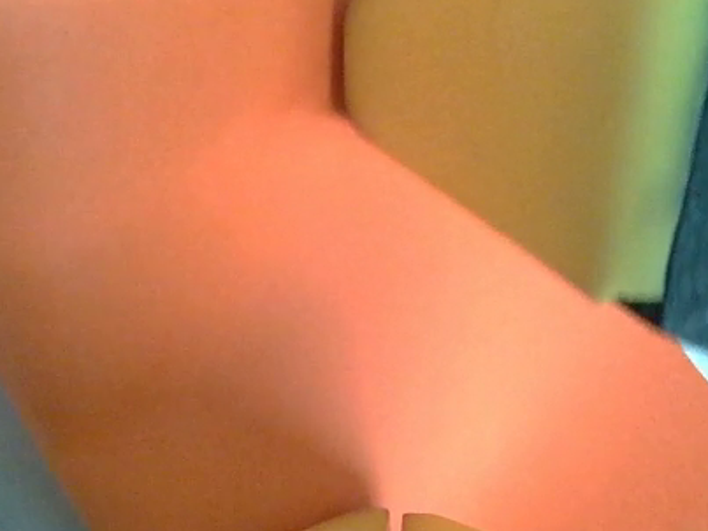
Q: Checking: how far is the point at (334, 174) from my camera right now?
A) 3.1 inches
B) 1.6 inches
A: A
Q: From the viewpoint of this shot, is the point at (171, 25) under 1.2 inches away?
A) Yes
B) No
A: B
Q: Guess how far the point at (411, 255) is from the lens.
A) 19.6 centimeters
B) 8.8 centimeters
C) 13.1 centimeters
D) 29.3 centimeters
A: B
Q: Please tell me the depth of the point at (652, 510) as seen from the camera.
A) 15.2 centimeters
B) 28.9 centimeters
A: A
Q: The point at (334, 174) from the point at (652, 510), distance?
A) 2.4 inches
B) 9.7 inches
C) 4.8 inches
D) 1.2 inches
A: C
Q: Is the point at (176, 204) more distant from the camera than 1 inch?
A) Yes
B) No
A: A
